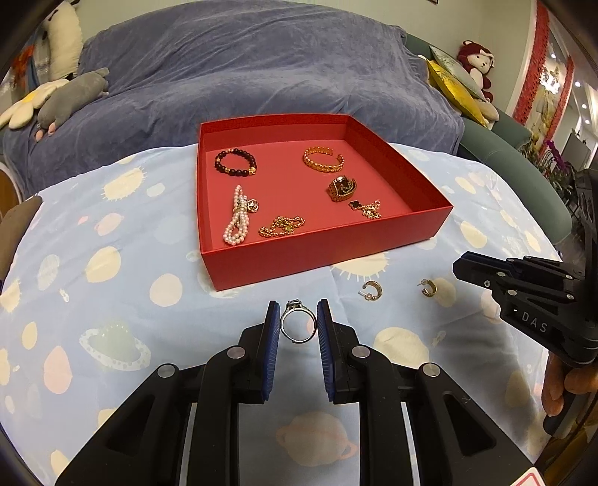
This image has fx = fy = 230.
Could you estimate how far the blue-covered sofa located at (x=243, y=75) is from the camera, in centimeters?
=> About 68.8 cm from the camera.
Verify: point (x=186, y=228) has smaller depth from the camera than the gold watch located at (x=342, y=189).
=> Yes.
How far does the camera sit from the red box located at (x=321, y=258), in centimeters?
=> Its depth is about 18.9 cm.
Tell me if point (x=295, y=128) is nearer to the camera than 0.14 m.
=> No.
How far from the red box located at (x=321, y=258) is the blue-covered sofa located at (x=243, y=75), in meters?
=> I'd say 0.882 m.
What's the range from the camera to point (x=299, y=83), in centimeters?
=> I'd say 67.5 cm.
